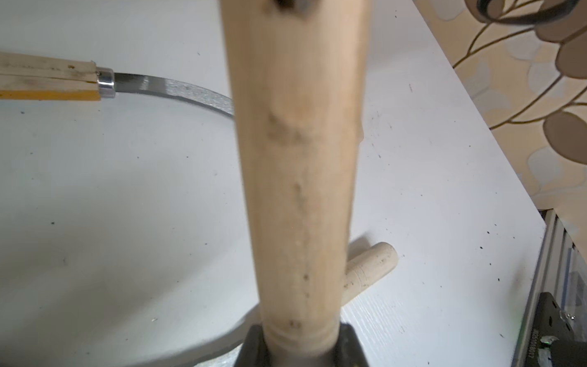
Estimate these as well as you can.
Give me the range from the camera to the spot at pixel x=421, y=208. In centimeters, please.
Approx. 31.2 centimeters.
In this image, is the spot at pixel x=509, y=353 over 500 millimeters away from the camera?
No.
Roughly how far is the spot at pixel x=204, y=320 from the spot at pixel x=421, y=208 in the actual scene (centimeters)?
Approx. 25.1 centimeters.
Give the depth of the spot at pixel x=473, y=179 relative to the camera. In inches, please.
Approx. 15.6 inches.
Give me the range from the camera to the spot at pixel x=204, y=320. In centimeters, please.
Approx. 17.0 centimeters.
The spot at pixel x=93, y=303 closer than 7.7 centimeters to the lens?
No.
